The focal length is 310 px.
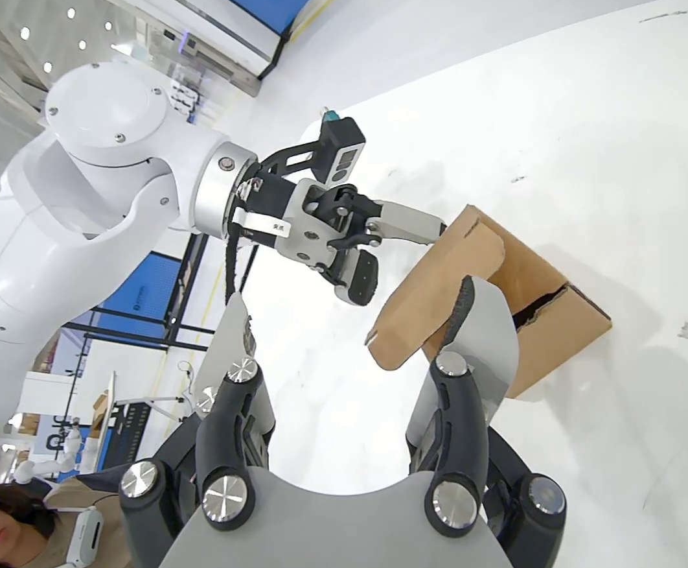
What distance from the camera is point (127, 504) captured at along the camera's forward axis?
6.4cm

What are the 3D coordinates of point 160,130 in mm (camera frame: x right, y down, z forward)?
(-126, -103, 207)

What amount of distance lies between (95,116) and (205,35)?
4554mm

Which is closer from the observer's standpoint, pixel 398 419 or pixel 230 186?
pixel 230 186

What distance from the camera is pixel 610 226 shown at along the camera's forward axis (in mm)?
194

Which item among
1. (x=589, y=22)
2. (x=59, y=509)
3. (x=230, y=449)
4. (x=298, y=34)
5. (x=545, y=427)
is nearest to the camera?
(x=230, y=449)

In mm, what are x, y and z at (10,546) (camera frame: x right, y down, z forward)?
(-856, 671, 686)

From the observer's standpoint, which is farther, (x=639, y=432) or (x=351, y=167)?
(x=351, y=167)

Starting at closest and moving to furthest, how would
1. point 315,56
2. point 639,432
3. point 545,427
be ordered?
point 639,432 < point 545,427 < point 315,56

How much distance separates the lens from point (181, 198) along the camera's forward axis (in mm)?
216

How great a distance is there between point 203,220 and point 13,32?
19.968 feet

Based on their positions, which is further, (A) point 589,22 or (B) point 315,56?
(B) point 315,56

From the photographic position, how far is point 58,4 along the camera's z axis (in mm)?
3424

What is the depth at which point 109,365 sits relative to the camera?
11.014 ft

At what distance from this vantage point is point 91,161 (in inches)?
7.80

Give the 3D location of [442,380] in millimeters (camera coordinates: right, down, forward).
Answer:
(24, 26, 81)

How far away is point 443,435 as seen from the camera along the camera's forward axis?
0.067 m

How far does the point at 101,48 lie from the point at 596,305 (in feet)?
19.214

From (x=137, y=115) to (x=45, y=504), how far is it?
1229 millimetres

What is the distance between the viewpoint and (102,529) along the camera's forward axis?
861 mm

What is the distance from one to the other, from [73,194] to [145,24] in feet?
16.966

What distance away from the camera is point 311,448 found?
37.5 centimetres

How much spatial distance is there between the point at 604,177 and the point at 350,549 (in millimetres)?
264
